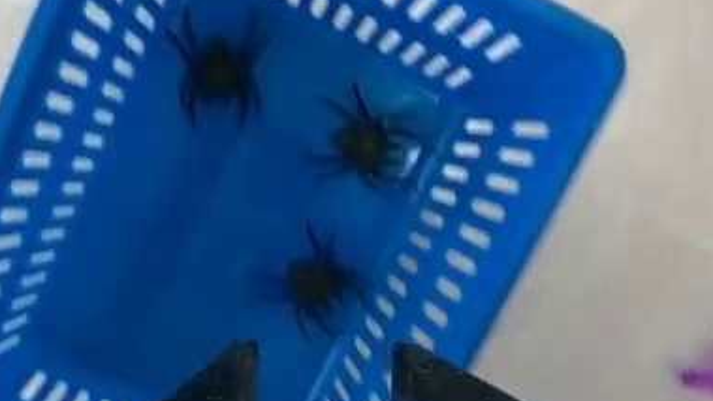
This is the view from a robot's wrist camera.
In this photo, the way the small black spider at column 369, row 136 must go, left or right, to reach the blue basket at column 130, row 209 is left.
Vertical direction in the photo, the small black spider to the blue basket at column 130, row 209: down.
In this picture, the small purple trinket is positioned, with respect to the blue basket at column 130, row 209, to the right.
